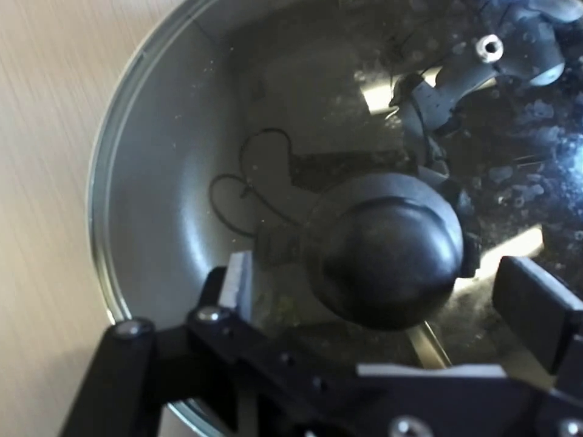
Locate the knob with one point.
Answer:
(390, 261)

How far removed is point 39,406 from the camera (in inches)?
13.40

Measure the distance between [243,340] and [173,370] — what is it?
0.020m

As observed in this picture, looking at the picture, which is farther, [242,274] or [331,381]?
[242,274]

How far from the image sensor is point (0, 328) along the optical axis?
33.0 centimetres

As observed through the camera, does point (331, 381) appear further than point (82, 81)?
No

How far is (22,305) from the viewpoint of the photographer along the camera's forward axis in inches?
12.83

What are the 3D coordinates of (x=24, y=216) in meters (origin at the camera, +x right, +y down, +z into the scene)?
(-0.188, -0.001, 0.314)

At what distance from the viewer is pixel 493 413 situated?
3.39 inches

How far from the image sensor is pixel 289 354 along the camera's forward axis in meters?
0.093

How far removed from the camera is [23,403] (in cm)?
34.1

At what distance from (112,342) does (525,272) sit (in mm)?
123

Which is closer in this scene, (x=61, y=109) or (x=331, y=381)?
(x=331, y=381)

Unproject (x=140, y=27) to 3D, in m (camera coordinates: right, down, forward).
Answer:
(-0.097, -0.124, 0.287)

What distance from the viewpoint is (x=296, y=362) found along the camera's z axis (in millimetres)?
91

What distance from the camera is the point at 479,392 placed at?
0.092m

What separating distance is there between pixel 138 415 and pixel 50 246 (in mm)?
273

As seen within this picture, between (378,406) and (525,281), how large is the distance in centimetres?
8.9
